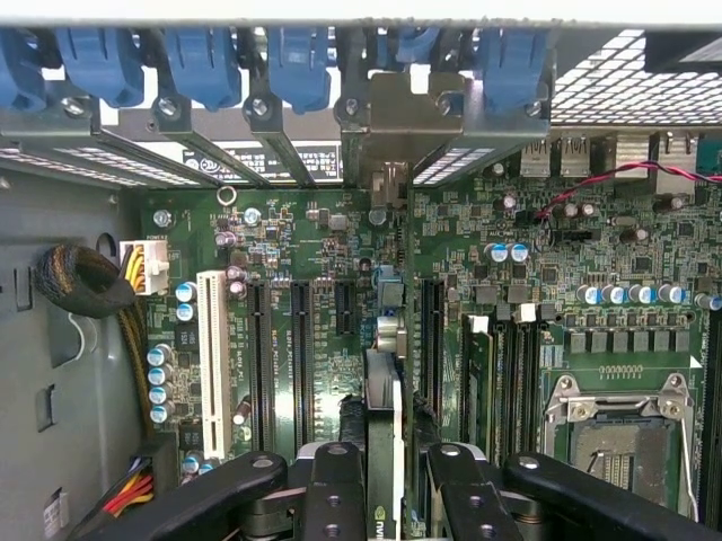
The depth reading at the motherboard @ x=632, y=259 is 8.4 in.
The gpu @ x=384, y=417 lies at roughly 5.1 in from the camera.
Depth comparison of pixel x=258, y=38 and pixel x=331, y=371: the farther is pixel x=331, y=371.
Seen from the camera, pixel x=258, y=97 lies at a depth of 3.8 in.
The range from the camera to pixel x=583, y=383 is 8.6 in.
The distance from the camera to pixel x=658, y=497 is 8.8 in.
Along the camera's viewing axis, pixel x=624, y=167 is 6.6 in out.
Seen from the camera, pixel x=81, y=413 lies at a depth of 6.7 in.
